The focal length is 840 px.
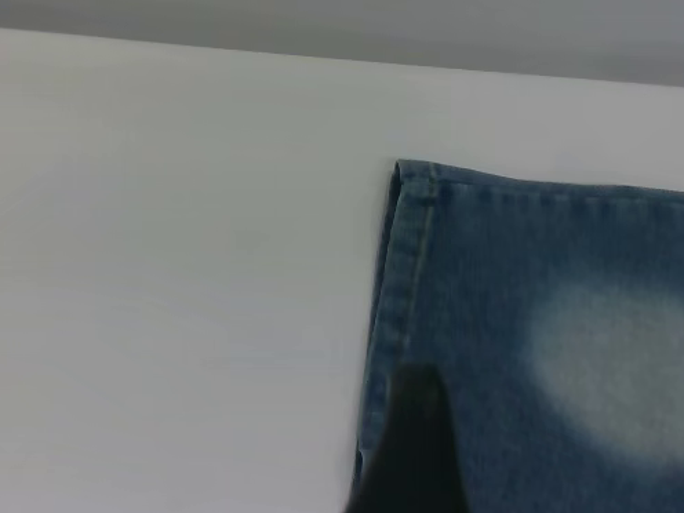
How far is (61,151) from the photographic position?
1.485ft

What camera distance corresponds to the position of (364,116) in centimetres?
50.0

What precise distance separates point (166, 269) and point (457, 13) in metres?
0.241

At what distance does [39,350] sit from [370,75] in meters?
0.253

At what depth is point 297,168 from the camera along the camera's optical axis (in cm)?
47.4

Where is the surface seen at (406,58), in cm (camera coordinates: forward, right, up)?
(55.1, 4.2, 12.9)

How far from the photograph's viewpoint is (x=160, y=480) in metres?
0.377

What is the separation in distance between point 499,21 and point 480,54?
30 mm

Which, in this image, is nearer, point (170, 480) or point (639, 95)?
point (170, 480)

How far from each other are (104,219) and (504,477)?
0.236m

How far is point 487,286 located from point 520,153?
0.101 m

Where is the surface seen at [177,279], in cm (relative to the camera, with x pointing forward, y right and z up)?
(42.7, -8.3, -1.2)

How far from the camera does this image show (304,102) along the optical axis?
49.8 cm

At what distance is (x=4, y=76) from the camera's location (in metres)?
0.470

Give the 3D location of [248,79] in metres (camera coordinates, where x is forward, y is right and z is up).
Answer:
(0.500, -0.055, 0.106)

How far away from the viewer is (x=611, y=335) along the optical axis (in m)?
0.445

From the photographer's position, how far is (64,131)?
1.508 ft

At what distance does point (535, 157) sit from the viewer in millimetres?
504

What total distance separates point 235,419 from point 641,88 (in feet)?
1.115
